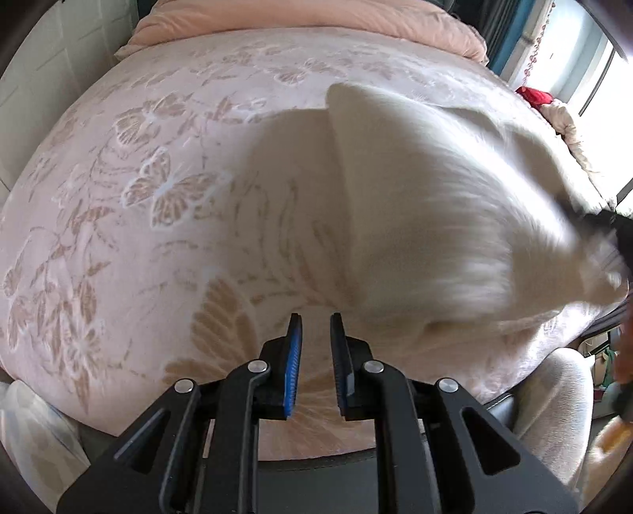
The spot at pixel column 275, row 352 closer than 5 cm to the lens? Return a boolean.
False

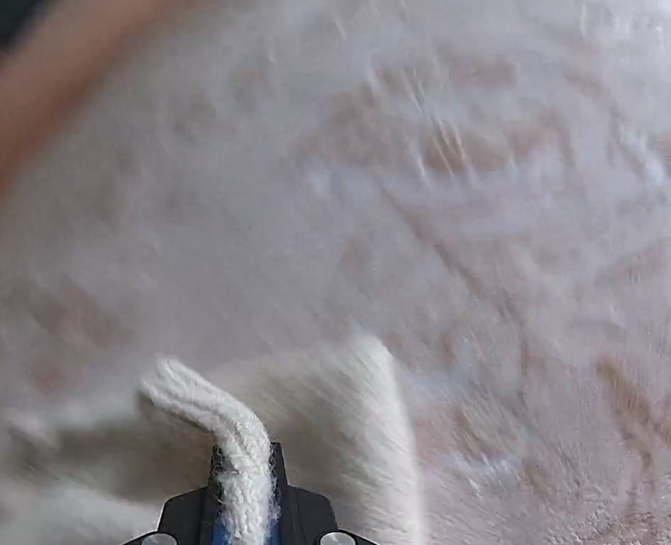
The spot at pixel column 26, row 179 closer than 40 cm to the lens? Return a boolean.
False

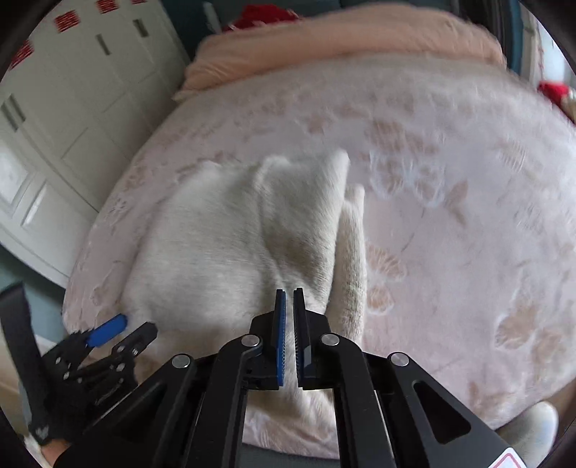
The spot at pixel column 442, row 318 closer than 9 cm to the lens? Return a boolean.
False

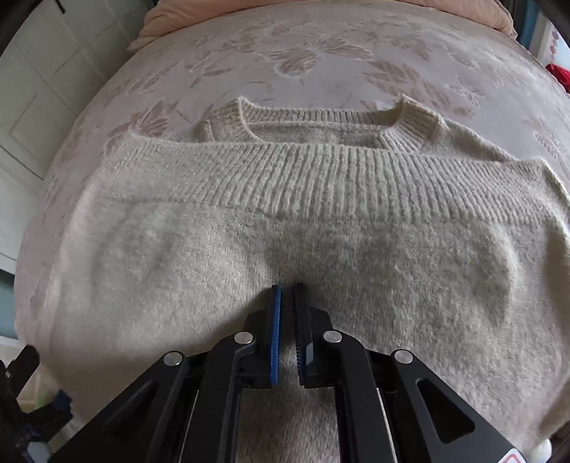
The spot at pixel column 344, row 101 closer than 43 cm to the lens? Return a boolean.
True

